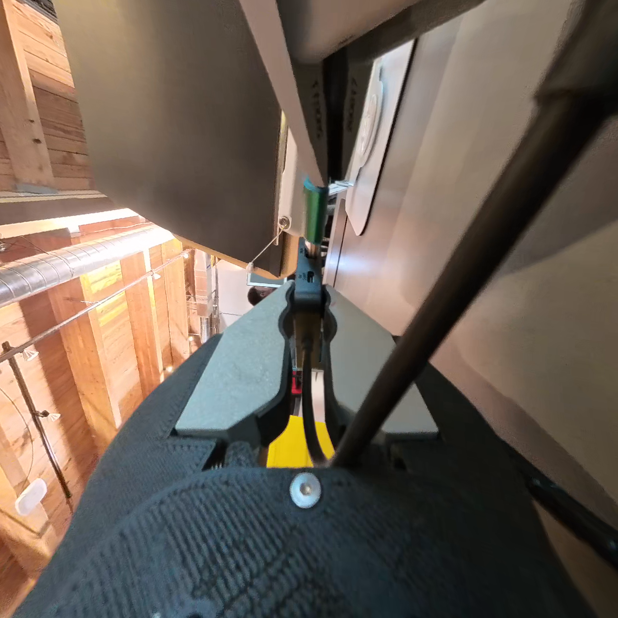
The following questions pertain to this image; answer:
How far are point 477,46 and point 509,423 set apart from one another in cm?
18.0

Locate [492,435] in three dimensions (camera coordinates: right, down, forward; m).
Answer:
(0.045, 0.031, 0.063)

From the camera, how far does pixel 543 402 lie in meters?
0.079

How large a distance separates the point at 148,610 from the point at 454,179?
18.4cm

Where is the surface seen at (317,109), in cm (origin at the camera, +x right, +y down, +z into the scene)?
(0.3, -7.0, 9.0)

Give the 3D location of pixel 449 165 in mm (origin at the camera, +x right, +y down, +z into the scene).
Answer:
(79, -81, 146)

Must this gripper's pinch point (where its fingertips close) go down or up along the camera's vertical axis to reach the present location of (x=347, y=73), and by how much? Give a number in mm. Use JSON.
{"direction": "up", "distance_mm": 69}

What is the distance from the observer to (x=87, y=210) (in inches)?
94.91

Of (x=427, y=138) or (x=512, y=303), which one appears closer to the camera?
(x=512, y=303)

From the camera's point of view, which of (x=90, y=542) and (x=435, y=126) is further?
(x=435, y=126)

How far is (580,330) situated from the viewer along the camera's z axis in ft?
0.235

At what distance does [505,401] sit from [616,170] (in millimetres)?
74

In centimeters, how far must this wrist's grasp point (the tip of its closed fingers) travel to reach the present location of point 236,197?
18.5

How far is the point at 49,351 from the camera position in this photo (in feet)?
9.690

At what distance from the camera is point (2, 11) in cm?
194.4

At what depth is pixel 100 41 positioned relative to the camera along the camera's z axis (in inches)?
12.38

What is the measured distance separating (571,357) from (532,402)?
19 mm

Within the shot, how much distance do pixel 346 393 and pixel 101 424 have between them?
4934 millimetres

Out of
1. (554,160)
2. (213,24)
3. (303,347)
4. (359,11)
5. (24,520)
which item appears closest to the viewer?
(554,160)

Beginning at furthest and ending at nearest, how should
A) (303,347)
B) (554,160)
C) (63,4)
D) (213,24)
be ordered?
(63,4) → (213,24) → (303,347) → (554,160)

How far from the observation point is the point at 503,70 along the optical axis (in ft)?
0.369

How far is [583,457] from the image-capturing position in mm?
68

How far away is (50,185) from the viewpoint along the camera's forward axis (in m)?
2.432

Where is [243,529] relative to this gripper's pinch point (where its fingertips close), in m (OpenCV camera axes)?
(-0.011, 0.053, -0.108)

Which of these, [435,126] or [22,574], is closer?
[435,126]

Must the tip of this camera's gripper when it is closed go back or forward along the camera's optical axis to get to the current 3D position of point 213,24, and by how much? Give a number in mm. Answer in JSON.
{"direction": "forward", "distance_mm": 70}

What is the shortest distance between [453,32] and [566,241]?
17.0 centimetres
